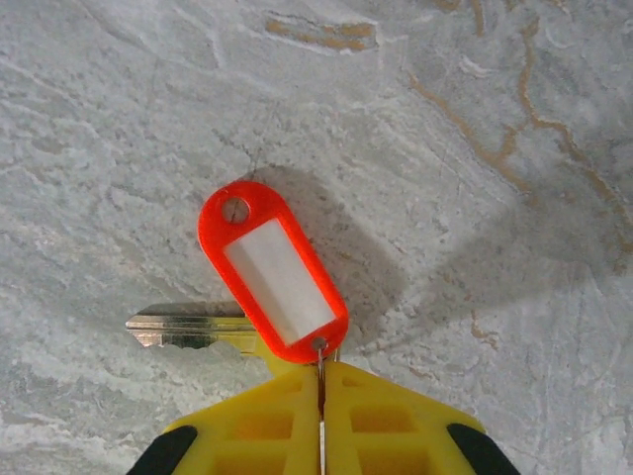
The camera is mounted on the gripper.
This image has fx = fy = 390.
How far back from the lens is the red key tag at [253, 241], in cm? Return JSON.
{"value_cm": 8.9}
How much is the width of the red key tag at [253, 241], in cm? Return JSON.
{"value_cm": 2.1}
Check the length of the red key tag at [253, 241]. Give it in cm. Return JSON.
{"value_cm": 4.8}
